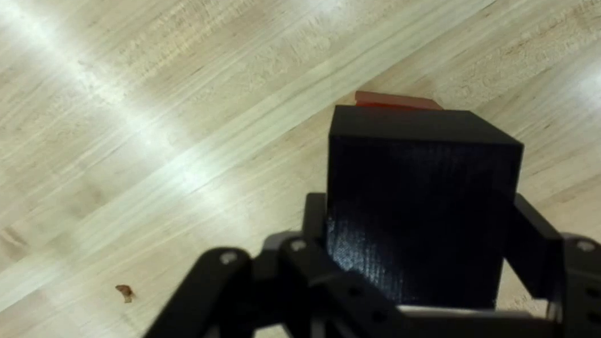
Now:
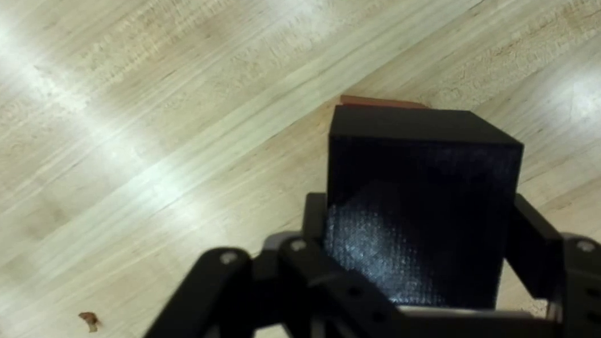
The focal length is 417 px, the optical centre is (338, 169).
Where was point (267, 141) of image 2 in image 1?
[287, 132]
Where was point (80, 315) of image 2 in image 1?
[117, 287]
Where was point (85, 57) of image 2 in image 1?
[122, 53]
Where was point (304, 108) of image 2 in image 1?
[322, 103]
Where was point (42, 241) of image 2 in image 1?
[84, 219]
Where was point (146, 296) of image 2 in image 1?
[176, 271]
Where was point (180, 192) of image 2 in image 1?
[208, 177]
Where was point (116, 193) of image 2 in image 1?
[151, 178]
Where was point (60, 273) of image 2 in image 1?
[99, 249]
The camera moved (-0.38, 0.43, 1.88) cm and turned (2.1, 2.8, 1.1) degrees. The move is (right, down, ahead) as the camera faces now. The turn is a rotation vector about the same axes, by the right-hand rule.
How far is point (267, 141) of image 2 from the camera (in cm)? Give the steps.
In image 1: (287, 132)
Lens distortion: small
Without the rotation = (287, 132) rotated by (-2.1, -2.8, -1.1) degrees = (266, 148)
Disparity in y = 148 - 141 = 7 px, too small to triangulate
Depth ≈ 26.8 cm
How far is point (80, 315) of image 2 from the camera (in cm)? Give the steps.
In image 1: (117, 287)
Lens distortion: small
Without the rotation = (117, 287) rotated by (-2.1, -2.8, -1.1) degrees = (90, 312)
Disparity in x = 90 - 80 = 10 px
Pixels from centre = 90 - 338 = -248 px
Depth = (focal length · move right - pixels from centre · move ahead) / disparity = (417 · (-0.38) - (-248) · 1.88) / 10 = (-158.46 - (-466.24)) / 10 = 307.78 / 10 = 30.8 cm
